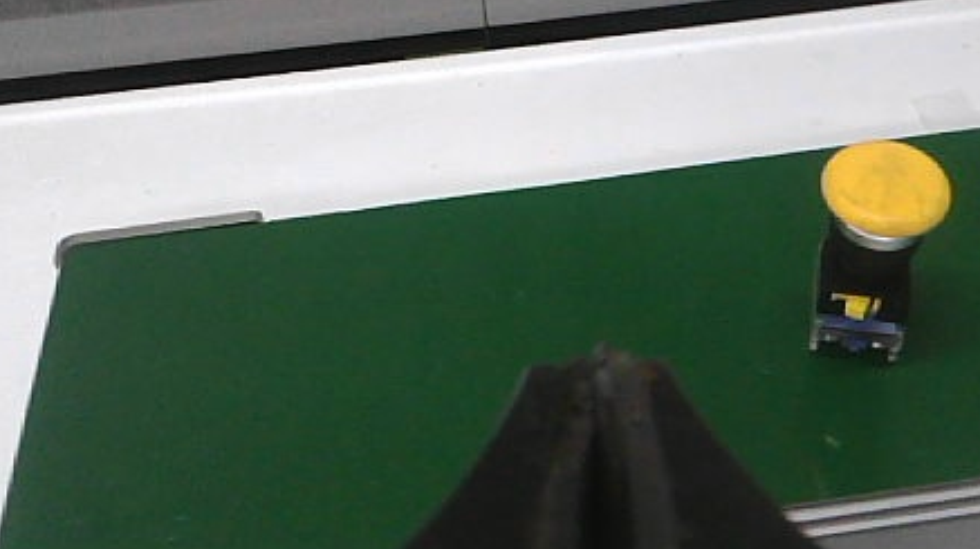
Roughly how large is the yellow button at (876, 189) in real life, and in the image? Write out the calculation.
Actual span: about 3.6 cm
Edge pixels: (824, 189), (949, 189)
Span in the image = 949 - 824 = 125 px
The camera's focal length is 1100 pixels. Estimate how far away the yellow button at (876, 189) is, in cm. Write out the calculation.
Depth = focal length * actual span / span in the image = 1100 * 3.6 / 125 = 31.7 cm
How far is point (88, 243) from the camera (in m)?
0.426
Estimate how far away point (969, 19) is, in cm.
60.3
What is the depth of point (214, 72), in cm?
59.5
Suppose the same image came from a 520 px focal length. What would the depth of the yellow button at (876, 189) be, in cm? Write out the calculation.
Depth = focal length * actual span / span in the image = 520 * 3.6 / 125 = 15.0 cm
